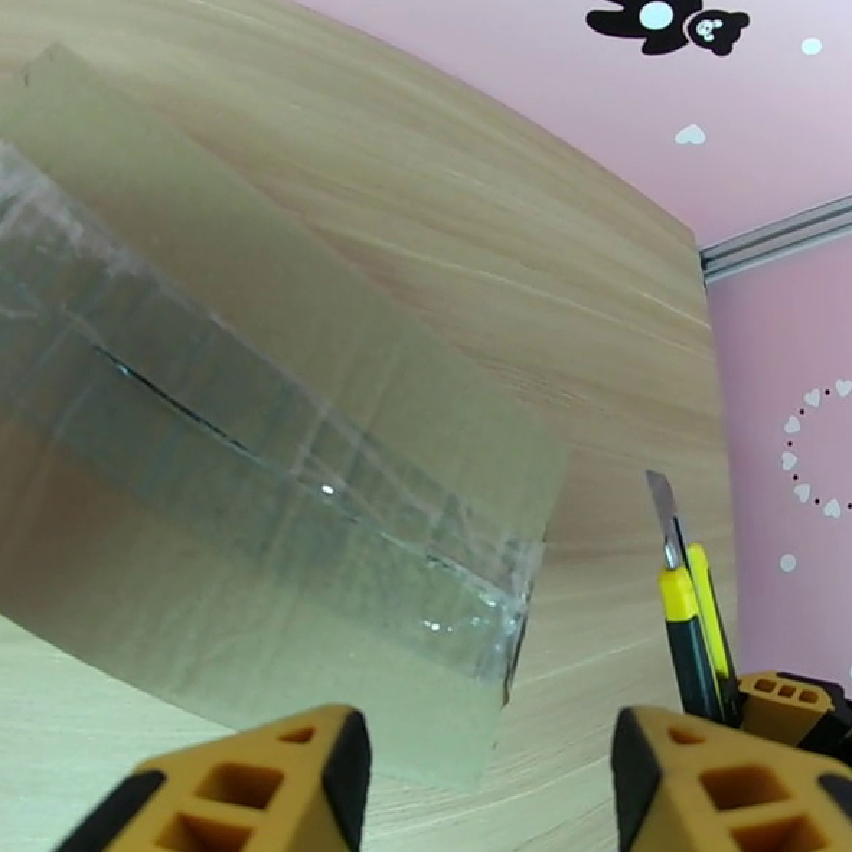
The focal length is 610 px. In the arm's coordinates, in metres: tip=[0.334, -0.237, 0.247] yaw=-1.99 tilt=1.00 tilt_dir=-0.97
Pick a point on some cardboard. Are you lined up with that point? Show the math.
Cardboard: pixel (191, 451)
Spot straight below the gripper: (316, 686)
Error right in the picture ≈ -0.039 m
Error up in the picture ≈ 0.055 m
Picture right, in the arm's axes = (cos(yaw), sin(yaw)) = (cos(-1.99), sin(-1.99)) = (-0.407, -0.913)
Picture up, in the arm's axes = (-sin(yaw), cos(yaw)) = (0.913, -0.407)
Move = error right · picture right + error up · picture up = -0.039 · (-0.407, -0.913) + 0.055 · (0.913, -0.407) = (0.066, 0.013) m
Goal = tip + move = (0.334, -0.237) + (0.066, 0.013) = (0.400, -0.224) m
Distance to move = √(0.066² + 0.013²) = 0.067 m
Lined up (within 0.02 m)? 0.067 ≥ 0.02, so no
